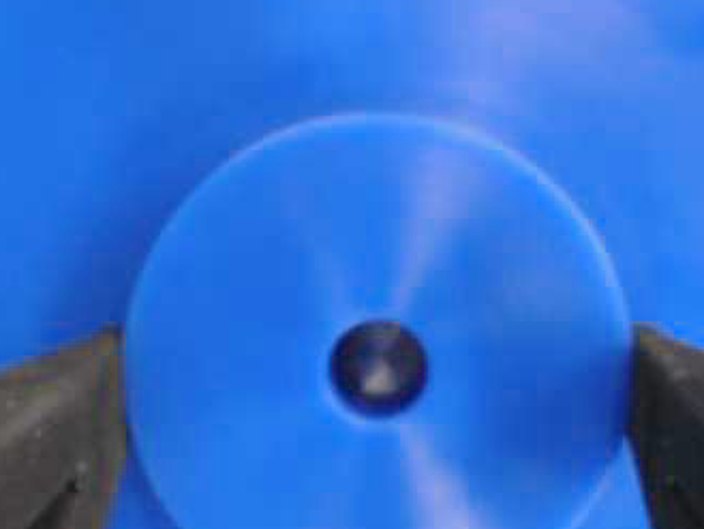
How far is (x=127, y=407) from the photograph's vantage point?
0.547 feet

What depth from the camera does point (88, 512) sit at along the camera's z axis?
15.2 cm

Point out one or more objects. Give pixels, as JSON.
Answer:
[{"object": "large gear", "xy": [394, 1]}]

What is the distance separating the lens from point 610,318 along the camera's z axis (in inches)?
6.52

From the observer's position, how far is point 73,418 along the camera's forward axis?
0.475ft

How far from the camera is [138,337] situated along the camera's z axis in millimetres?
167

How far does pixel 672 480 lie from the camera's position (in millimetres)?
141
